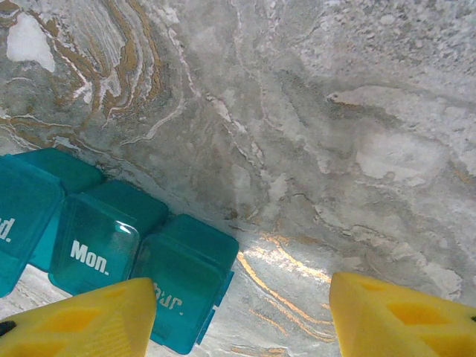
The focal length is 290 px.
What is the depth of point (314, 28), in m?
0.083
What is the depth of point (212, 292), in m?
0.091
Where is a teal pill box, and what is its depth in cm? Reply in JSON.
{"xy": [106, 219], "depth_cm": 8.9}
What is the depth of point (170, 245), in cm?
9.0
